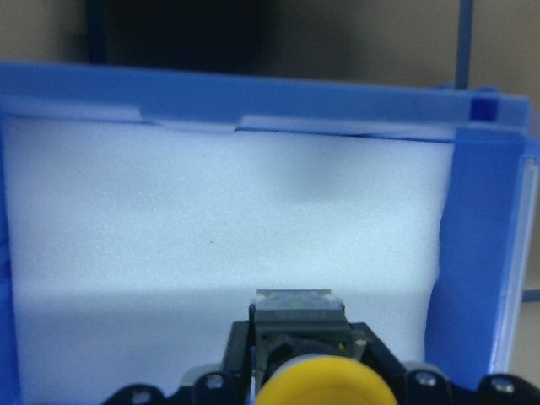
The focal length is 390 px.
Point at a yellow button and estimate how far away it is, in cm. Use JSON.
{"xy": [331, 380], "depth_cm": 10.8}
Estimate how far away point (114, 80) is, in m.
0.114
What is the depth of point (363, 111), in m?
0.124
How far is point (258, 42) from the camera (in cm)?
24.8
